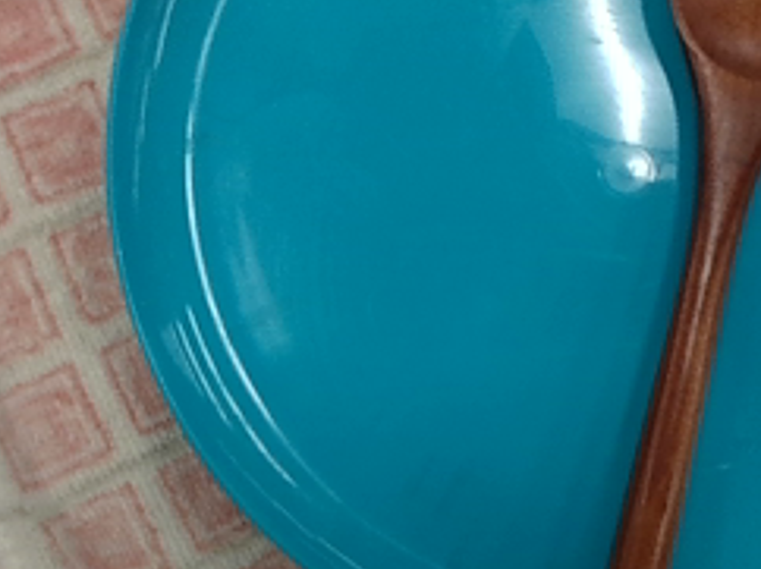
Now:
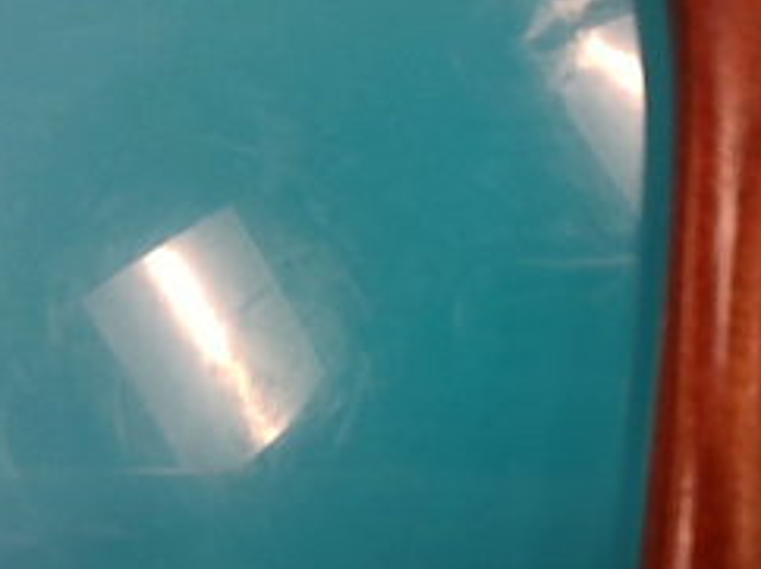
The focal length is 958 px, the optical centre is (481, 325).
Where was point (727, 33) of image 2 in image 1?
[721, 190]
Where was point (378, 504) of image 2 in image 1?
[533, 363]
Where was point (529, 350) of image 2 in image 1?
[610, 307]
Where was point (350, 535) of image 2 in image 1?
[518, 375]
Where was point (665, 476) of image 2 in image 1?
[663, 367]
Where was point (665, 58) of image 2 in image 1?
[691, 188]
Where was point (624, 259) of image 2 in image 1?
[658, 274]
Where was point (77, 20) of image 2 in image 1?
[432, 123]
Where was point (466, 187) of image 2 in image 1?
[594, 230]
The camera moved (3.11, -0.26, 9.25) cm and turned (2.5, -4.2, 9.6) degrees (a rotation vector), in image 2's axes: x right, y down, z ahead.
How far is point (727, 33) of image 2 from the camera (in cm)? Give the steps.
In image 1: (721, 190)
Lens distortion: small
Without the rotation = (721, 190) rotated by (-2.5, 4.2, -9.6) degrees = (772, 185)
Shift in y = 185 - 33 = 152 px
Pixels from centre = 185 - 325 = -140 px
Depth = (focal length * move down - pixels from centre * move ahead) / shift = (958 * (-0.26) - (-140) * 9.25) / 152 = (-249.08 - (-1295)) / 152 = 1045.92 / 152 = 6.9 cm
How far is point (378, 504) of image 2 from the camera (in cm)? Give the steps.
In image 1: (533, 363)
Lens distortion: small
Without the rotation = (533, 363) rotated by (-2.5, 4.2, -9.6) degrees = (613, 390)
Shift in x = 613 - 378 = 235 px
Pixels from centre = 613 - 481 = 132 px
Depth = (focal length * move right - pixels from centre * move ahead) / shift = (958 * 3.11 - 132 * 9.25) / 235 = (2979.38 - 1221) / 235 = 1758.38 / 235 = 7.5 cm
